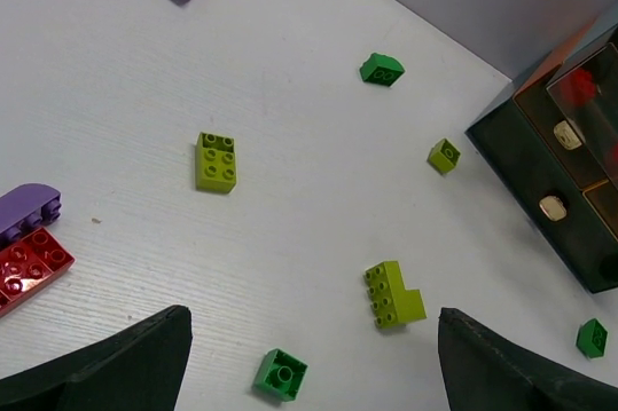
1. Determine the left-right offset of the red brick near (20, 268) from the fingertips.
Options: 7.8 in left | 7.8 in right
7.8 in left
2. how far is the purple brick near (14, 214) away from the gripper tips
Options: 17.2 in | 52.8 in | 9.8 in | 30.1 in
9.8 in
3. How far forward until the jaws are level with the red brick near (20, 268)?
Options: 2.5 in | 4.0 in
4.0 in
